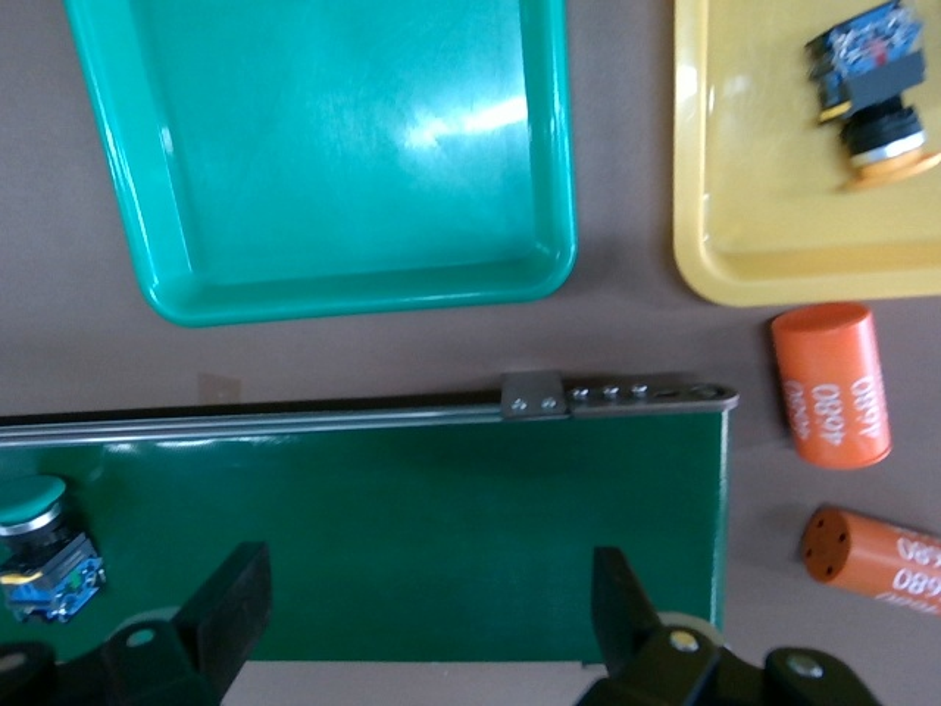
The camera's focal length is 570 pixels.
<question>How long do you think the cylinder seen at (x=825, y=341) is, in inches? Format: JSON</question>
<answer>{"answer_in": 3.6}</answer>
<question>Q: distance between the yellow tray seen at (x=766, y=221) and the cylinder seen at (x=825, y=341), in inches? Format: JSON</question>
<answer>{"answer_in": 2.8}</answer>
